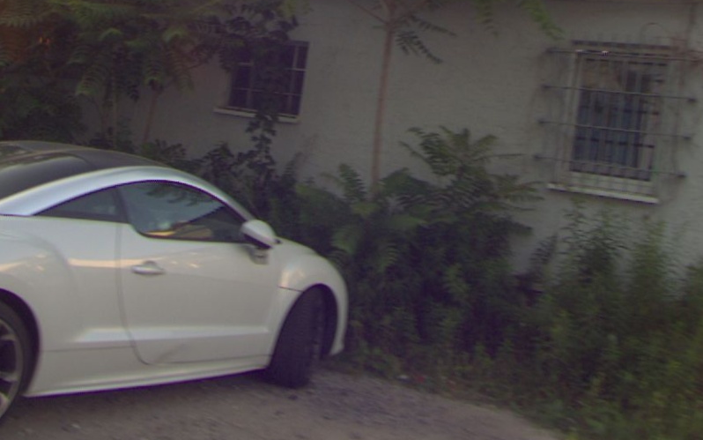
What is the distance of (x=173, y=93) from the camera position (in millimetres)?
9487

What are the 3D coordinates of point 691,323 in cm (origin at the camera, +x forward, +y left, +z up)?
(680, -255, -73)

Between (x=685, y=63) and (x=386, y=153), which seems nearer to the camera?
(x=685, y=63)

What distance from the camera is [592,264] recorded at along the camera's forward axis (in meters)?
7.13

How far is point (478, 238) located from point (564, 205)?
2.72 feet

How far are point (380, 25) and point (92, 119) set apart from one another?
375cm

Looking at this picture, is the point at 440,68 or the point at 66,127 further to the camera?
the point at 66,127

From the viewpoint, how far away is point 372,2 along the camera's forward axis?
27.6 feet

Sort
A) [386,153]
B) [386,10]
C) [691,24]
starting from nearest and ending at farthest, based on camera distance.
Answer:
[691,24] → [386,10] → [386,153]

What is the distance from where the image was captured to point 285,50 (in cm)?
859

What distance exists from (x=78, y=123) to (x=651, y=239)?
5.59 metres

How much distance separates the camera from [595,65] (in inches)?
307

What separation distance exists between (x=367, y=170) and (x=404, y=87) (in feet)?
2.80

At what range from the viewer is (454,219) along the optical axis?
7968 mm

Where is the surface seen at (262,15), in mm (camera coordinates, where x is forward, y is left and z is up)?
(8260, 861, 1907)

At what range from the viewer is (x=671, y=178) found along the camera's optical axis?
7251 mm

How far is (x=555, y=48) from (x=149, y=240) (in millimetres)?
4406

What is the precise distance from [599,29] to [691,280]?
214cm

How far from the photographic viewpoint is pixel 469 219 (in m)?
7.44

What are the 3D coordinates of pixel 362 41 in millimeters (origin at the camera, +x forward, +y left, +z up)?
(8494, -103, 1705)

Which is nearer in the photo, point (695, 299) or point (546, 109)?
point (695, 299)

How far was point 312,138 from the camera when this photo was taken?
8.76 metres

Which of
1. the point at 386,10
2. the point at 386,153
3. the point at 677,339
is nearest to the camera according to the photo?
the point at 677,339
